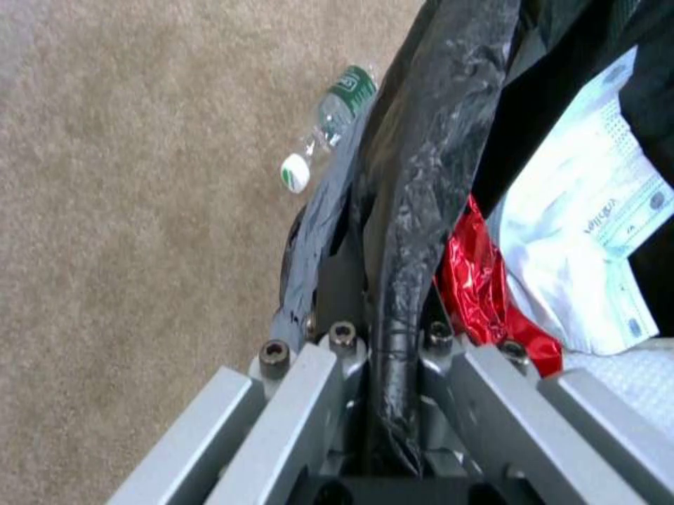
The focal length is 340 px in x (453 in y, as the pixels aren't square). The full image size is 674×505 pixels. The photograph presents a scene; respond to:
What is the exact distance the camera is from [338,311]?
0.341ft

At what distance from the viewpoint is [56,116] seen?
0.35 m

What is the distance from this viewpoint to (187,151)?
0.39 metres

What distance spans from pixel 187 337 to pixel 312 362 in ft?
0.98

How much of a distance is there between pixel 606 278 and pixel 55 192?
1.464 feet

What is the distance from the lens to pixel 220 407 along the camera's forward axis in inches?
2.86

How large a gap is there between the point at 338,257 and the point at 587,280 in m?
0.15

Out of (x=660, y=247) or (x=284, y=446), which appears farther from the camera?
(x=660, y=247)

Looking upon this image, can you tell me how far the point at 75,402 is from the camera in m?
0.29

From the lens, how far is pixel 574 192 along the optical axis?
19.2cm

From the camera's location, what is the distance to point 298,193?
428mm

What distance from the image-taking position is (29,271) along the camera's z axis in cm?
30.5

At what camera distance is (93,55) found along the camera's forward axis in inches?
14.78

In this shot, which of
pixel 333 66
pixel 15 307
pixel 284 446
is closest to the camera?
pixel 284 446

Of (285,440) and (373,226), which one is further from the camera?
(373,226)

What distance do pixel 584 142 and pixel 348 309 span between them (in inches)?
6.67

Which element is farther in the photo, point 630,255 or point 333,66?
point 333,66

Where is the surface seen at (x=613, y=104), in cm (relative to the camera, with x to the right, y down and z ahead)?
(14.8, -5.9, 18.1)

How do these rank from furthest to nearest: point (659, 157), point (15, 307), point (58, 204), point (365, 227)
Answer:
point (58, 204)
point (15, 307)
point (659, 157)
point (365, 227)

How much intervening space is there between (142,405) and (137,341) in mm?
45

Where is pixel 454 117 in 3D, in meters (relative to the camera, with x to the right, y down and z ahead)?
(0.030, -0.025, 0.086)

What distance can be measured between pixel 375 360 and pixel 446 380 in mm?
19

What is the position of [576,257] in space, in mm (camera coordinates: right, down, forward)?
(134, 2, 190)
